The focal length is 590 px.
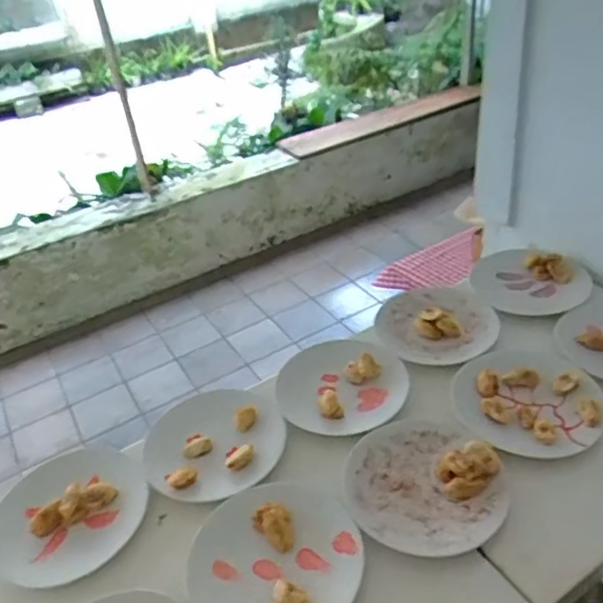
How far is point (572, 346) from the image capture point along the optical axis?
2.988ft

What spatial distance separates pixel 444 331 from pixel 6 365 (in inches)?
71.72

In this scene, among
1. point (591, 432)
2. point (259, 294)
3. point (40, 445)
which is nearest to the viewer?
point (591, 432)

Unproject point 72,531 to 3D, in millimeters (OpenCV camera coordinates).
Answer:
(-291, 292, 744)

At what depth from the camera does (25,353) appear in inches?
88.71

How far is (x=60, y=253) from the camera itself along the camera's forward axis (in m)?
2.306

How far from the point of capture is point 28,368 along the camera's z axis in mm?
2182

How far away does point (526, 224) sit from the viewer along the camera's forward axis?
109.3cm

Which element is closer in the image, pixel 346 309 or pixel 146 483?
pixel 146 483

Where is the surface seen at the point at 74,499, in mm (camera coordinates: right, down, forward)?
(-294, 256, 758)

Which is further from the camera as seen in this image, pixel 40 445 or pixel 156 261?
pixel 156 261

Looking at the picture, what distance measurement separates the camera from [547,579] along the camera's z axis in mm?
641

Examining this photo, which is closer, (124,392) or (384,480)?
(384,480)

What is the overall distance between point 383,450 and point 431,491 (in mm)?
84

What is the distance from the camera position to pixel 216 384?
2.019 metres

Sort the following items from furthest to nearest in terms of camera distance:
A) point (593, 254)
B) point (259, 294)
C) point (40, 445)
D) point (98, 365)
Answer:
point (259, 294)
point (98, 365)
point (40, 445)
point (593, 254)

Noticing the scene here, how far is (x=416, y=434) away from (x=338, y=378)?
0.527ft

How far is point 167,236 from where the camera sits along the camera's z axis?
8.164 ft

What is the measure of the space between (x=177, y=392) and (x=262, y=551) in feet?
4.515

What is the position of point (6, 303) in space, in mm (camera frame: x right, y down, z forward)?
(-1124, 8, 2232)

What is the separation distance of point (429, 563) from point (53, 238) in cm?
209.7

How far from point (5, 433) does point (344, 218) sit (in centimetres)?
171.4

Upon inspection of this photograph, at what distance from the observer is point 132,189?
2612mm
